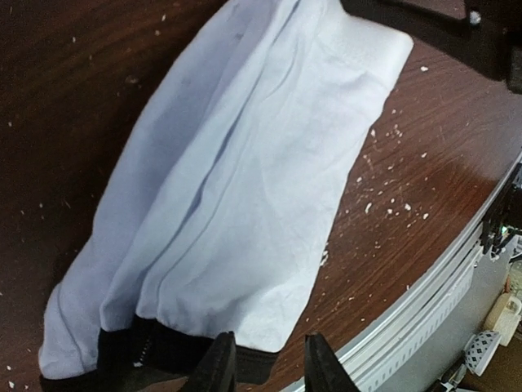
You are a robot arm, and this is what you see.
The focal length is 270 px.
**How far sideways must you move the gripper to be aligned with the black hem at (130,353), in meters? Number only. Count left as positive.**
+0.057

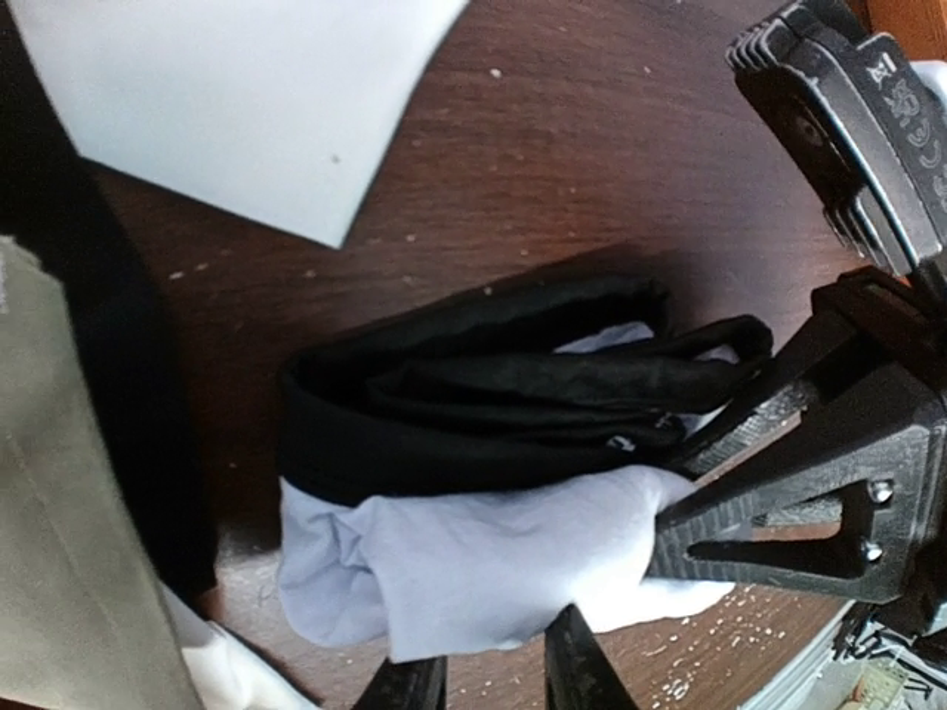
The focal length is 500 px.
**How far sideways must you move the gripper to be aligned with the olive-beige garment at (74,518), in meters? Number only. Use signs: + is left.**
+0.064

